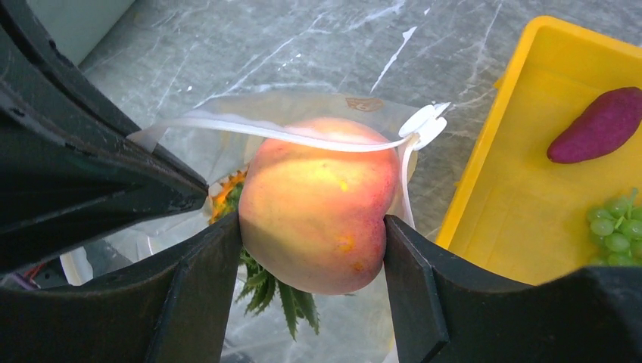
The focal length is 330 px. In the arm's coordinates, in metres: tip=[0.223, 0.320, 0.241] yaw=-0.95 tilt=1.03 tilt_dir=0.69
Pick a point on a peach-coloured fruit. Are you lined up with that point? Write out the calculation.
Peach-coloured fruit: at (318, 212)
Where the gripper would land if lowered straight down: (314, 221)
Error right in the image ~ 0.007 m
Error up in the image ~ 0.003 m
Image right, in the arm's axes = (cos(yaw), sin(yaw)) = (cos(-0.95), sin(-0.95)) = (0.582, -0.813)
Image up, in the arm's axes = (-sin(yaw), cos(yaw)) = (0.813, 0.582)
Move = error right * image right + error up * image up = 0.007 * (0.582, -0.813) + 0.003 * (0.813, 0.582) = (0.007, -0.004) m
New position = tip + move = (0.223, 0.320) + (0.007, -0.004) = (0.230, 0.316) m
Length of the move = sqrt(0.007**2 + (-0.004)**2) = 0.008 m
Lined up (within 0.02 m)? 0.008 < 0.02, so yes
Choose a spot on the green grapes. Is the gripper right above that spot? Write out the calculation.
Green grapes: at (617, 227)
Where the gripper would land if lowered straight down: (314, 221)
Error right in the image ~ 0.269 m
Error up in the image ~ 0.000 m
Image right, in the arm's axes = (cos(yaw), sin(yaw)) = (cos(-0.95), sin(-0.95)) = (0.582, -0.813)
Image up, in the arm's axes = (-sin(yaw), cos(yaw)) = (0.813, 0.582)
Move = error right * image right + error up * image up = 0.269 * (0.582, -0.813) + 0.000 * (0.813, 0.582) = (0.157, -0.219) m
New position = tip + move = (0.223, 0.320) + (0.157, -0.219) = (0.380, 0.101) m
Length of the move = sqrt(0.157**2 + (-0.219)**2) = 0.269 m
Lined up (within 0.02 m)? 0.269 >= 0.02, so no
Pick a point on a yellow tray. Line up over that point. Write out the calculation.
Yellow tray: at (522, 197)
Where the gripper would land if lowered straight down: (314, 221)
Error right in the image ~ 0.199 m
Error up in the image ~ 0.034 m
Image right, in the arm's axes = (cos(yaw), sin(yaw)) = (cos(-0.95), sin(-0.95)) = (0.582, -0.813)
Image up, in the arm's axes = (-sin(yaw), cos(yaw)) = (0.813, 0.582)
Move = error right * image right + error up * image up = 0.199 * (0.582, -0.813) + 0.034 * (0.813, 0.582) = (0.143, -0.142) m
New position = tip + move = (0.223, 0.320) + (0.143, -0.142) = (0.366, 0.178) m
Length of the move = sqrt(0.143**2 + (-0.142)**2) = 0.202 m
Lined up to begin with (within 0.02 m)? 0.202 >= 0.02, so no
